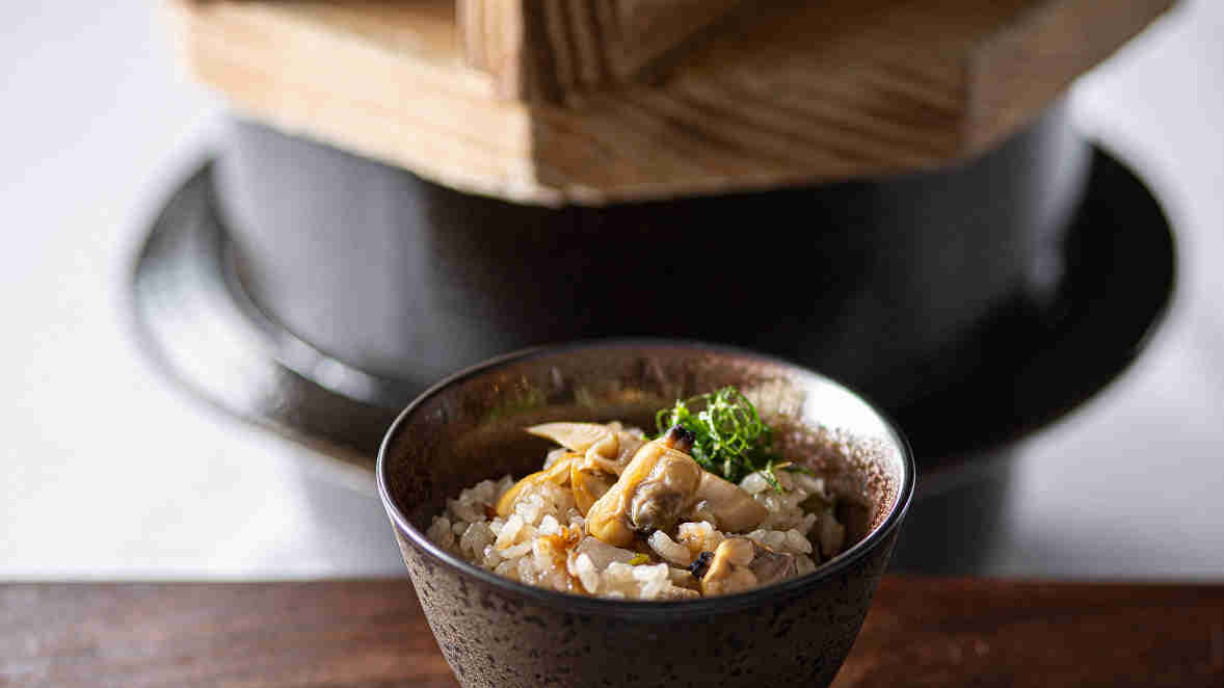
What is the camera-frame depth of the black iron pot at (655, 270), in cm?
78.1
